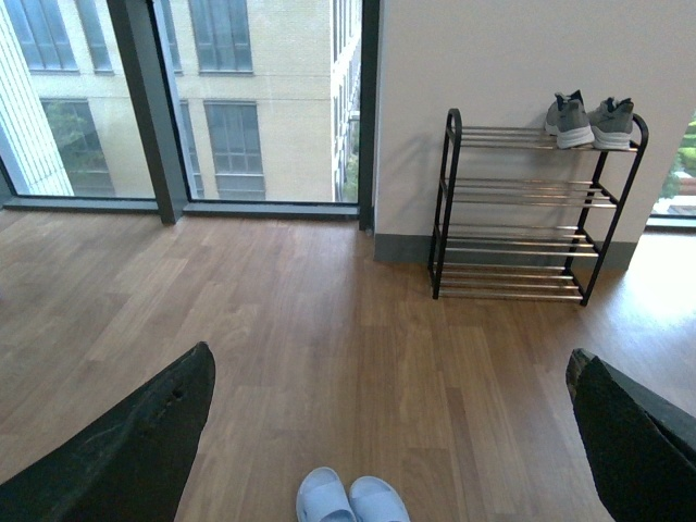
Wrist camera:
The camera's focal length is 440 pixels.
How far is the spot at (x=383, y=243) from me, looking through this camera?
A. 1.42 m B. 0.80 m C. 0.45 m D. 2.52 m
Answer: A.
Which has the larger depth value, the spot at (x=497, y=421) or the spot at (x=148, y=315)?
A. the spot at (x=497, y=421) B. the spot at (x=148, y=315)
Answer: B.
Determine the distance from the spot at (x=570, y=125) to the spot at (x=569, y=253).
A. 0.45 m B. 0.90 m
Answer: A.
